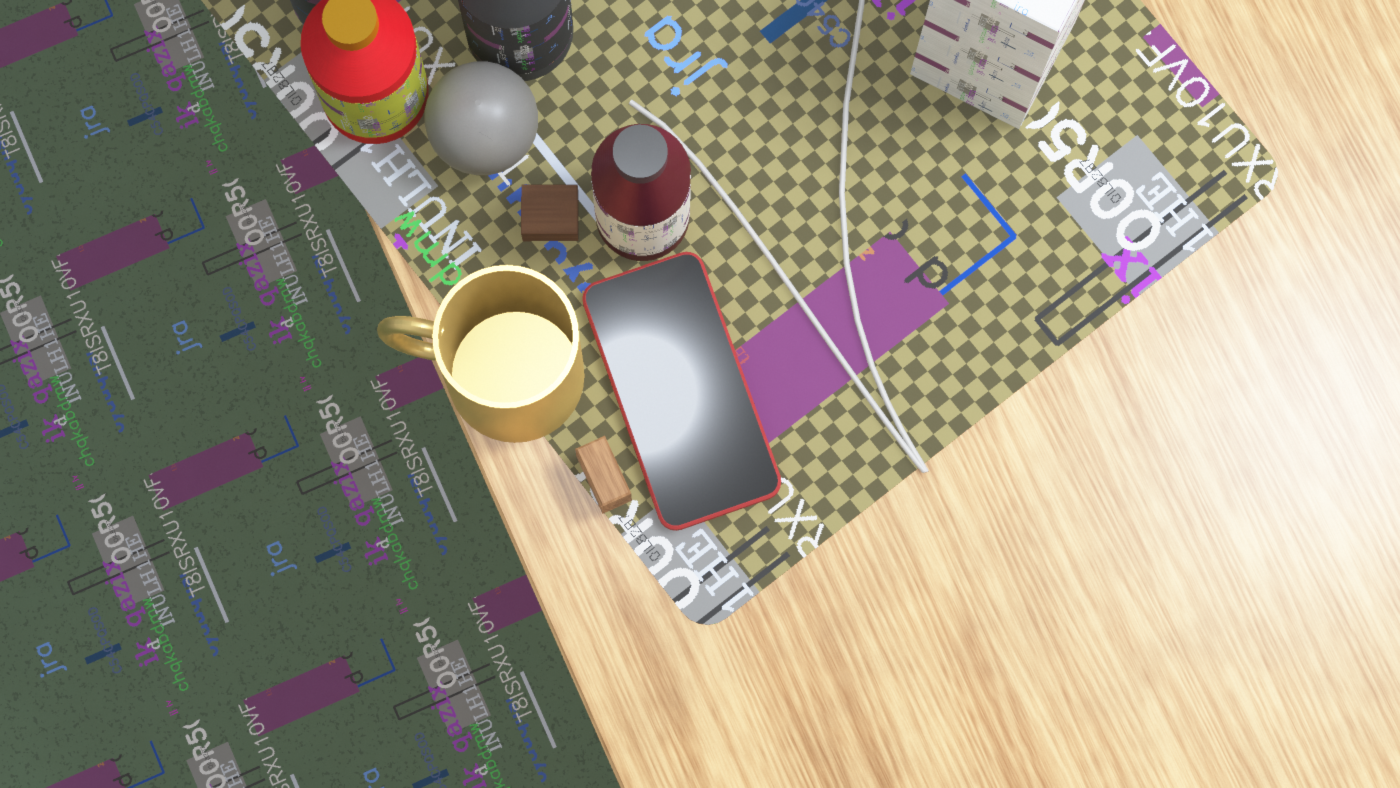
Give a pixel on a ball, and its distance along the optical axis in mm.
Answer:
[481, 118], 1727 mm

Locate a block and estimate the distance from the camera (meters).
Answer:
(603, 474), 1.726 meters

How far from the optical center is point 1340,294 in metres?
1.78

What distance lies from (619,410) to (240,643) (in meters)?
0.73

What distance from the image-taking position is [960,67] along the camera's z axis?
1.74 m

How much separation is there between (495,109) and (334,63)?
102 mm

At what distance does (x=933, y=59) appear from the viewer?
1.75 meters

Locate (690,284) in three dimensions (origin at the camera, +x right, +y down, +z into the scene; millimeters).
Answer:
(-6, -64, 1769)

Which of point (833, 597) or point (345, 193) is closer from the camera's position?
point (833, 597)

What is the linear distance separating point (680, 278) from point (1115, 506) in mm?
288

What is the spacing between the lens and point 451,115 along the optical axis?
173.1 cm

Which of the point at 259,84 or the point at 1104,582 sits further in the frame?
the point at 259,84

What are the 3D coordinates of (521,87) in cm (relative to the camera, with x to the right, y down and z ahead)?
(-10.4, -17.8, 174.5)

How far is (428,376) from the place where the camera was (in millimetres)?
2438

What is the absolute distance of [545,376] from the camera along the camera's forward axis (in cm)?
176.2

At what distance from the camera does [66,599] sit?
94.55 inches

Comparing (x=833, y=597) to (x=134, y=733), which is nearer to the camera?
(x=833, y=597)

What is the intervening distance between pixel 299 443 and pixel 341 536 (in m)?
0.08

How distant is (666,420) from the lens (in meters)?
1.75
